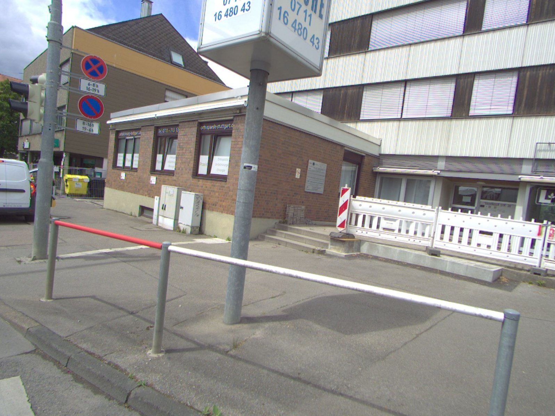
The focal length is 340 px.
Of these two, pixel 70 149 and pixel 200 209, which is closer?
pixel 200 209

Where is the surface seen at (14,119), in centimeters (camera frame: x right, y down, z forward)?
(-2825, -916, 3764)

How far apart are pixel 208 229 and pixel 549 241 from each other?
876 centimetres

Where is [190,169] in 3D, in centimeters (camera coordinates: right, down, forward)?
(-296, -125, 1177)

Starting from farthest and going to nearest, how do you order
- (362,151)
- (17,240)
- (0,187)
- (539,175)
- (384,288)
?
(362,151), (539,175), (0,187), (17,240), (384,288)

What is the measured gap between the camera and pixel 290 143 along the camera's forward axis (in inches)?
429

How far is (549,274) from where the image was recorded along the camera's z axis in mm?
7514

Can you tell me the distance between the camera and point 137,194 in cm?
1478

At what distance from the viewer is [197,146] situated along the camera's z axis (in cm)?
1167

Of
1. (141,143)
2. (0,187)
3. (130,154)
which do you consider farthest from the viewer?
(130,154)

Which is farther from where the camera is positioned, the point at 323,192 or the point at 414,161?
the point at 414,161

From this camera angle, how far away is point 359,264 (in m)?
7.74

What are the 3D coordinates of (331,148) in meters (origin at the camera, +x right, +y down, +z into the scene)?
(1.95, -2.05, 12.37)

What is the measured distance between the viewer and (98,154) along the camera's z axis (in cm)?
2485

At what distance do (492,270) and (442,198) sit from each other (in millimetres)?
7058

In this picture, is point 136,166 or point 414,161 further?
point 136,166

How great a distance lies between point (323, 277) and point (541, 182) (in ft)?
29.7

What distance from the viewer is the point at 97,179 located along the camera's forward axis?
22.3m

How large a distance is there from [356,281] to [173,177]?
8.61 m

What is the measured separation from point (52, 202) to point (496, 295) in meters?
8.02

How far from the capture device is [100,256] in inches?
264

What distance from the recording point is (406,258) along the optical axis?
814 centimetres

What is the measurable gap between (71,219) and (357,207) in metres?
10.1
